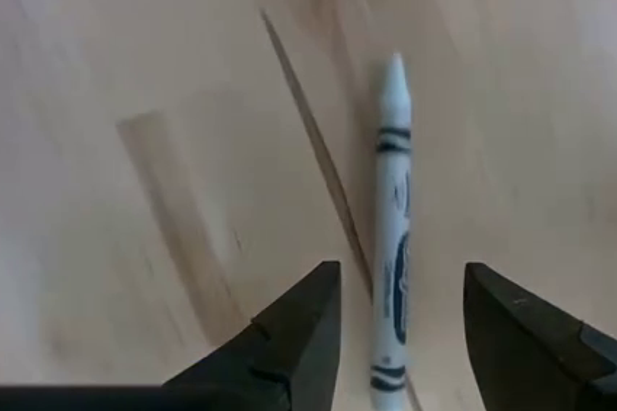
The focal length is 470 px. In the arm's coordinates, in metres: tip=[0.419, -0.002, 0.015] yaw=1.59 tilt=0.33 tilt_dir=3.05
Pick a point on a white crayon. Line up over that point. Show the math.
White crayon: pixel (392, 241)
Going straight down, the gripper lands at: (407, 281)
Error right in the picture: about -0.004 m
Error up in the picture: about 0.010 m
Picture right, in the arm's axes = (cos(yaw), sin(yaw)) = (cos(1.59), sin(1.59)) = (-0.019, 1.000)
Picture up, in the arm's axes = (-sin(yaw), cos(yaw)) = (-1.000, -0.019)
Move = error right * picture right + error up * picture up = -0.004 * (-0.019, 1.000) + 0.010 * (-1.000, -0.019) = (-0.010, -0.004) m
New position = tip + move = (0.419, -0.002) + (-0.010, -0.004) = (0.409, -0.006) m
Distance to move = sqrt((-0.010)^2 + (-0.004)^2) = 0.011 m
Lined up already (within 0.02 m)? 0.011 < 0.02, so yes
